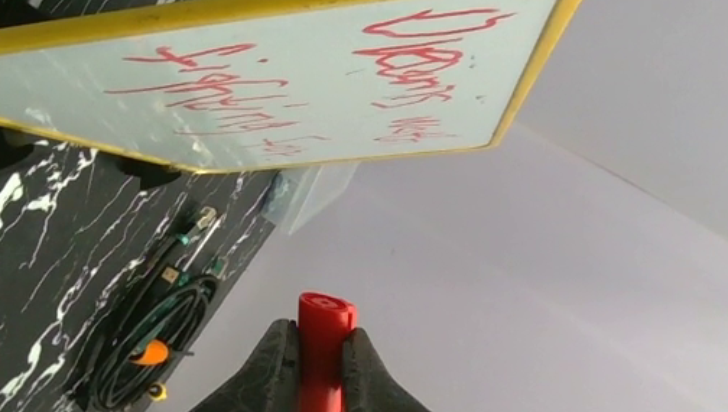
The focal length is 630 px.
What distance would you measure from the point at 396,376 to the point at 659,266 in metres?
0.414

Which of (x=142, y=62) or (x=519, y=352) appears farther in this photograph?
(x=519, y=352)

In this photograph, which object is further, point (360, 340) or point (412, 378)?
point (412, 378)

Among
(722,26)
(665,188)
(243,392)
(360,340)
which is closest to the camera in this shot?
(243,392)

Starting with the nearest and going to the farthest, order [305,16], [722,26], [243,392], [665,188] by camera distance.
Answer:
[243,392], [305,16], [722,26], [665,188]

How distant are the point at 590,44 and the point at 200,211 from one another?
501 millimetres

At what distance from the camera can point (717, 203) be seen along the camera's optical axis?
33.92 inches

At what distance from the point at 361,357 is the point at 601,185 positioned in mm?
913

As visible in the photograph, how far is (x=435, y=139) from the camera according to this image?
37.6cm

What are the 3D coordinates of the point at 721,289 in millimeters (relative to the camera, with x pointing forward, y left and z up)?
(909, -510, -121)

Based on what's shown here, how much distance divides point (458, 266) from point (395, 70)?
2.313 ft

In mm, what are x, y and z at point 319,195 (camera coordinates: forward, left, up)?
(812, 58, 12)

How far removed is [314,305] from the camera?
0.430 feet

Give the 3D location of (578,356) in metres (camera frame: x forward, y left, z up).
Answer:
(0.866, -0.296, -0.209)

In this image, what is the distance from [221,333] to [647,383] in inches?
23.26

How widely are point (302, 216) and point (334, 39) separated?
597 mm

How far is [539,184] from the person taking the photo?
0.950 meters

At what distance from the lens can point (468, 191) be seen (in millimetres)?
939

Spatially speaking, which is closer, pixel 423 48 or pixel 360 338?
pixel 360 338

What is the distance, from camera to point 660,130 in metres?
0.816

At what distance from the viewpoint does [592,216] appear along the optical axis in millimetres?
937

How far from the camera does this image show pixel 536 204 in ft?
3.079

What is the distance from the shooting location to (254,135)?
12.44 inches
